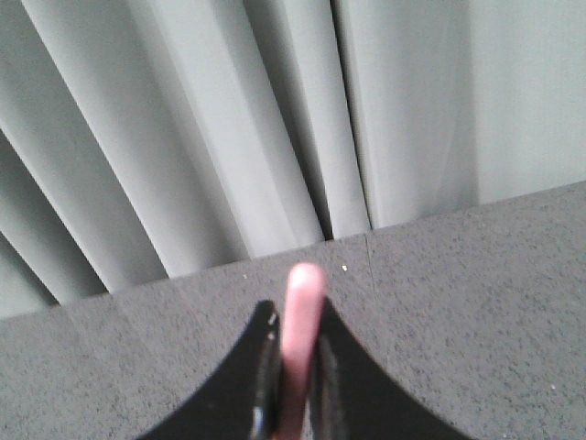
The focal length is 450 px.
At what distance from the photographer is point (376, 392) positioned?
7.1 cm

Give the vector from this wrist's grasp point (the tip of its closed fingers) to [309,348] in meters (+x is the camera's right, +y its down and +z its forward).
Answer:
(0.001, -0.004, -0.026)

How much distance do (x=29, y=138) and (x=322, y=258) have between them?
316mm

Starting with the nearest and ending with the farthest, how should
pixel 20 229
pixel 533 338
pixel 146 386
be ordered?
pixel 533 338
pixel 146 386
pixel 20 229

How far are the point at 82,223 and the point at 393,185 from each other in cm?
33.9

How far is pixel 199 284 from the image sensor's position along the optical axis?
497 mm

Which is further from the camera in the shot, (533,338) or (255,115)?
(255,115)

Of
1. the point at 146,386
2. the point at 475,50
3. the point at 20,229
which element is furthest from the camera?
the point at 20,229

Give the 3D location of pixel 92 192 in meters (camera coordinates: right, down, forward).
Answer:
(-0.215, -0.018, 0.496)

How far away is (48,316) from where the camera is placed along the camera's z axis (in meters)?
0.536

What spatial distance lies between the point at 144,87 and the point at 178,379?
27.1 cm

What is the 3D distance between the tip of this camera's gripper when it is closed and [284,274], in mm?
350

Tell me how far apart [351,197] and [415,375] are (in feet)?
0.640

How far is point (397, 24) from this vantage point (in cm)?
38.2

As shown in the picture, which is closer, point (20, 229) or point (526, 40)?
point (526, 40)

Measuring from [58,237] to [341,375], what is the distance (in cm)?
53.3

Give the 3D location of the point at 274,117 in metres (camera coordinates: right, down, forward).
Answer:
(-0.015, -0.087, 0.427)

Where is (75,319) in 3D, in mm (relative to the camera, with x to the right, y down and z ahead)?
(-242, 124, 512)

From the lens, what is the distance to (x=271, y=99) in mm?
423

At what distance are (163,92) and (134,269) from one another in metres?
0.222

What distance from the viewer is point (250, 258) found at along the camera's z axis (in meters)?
0.537

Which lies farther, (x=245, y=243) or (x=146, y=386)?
(x=245, y=243)

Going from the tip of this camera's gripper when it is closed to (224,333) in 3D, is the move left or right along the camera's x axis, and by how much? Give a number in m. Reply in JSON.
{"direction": "left", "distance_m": 0.063}

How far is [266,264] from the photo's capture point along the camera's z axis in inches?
19.32

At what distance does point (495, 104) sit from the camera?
442 mm

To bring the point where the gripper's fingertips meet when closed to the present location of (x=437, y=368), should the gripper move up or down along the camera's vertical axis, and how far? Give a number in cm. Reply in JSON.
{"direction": "down", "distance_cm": 8.0}

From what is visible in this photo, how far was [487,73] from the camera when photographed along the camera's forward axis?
0.429 meters
